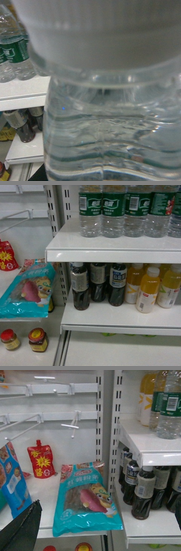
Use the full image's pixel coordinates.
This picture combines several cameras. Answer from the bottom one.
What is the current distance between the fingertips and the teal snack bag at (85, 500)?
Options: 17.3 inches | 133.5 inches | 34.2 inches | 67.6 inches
17.3 inches
